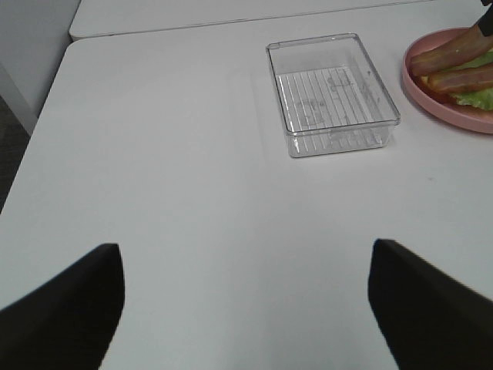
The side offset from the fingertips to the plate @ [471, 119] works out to 11.0 in right.
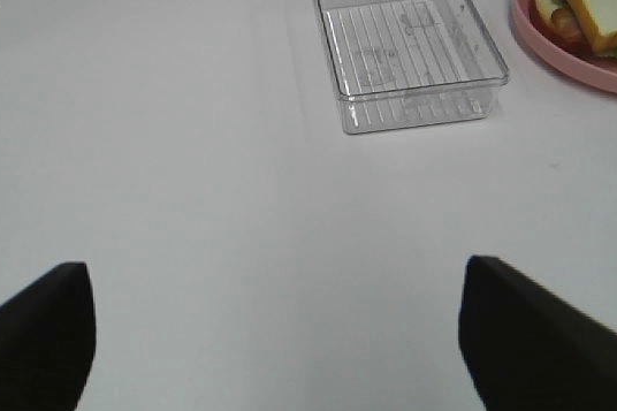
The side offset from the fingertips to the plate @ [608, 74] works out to 10.8 in right.
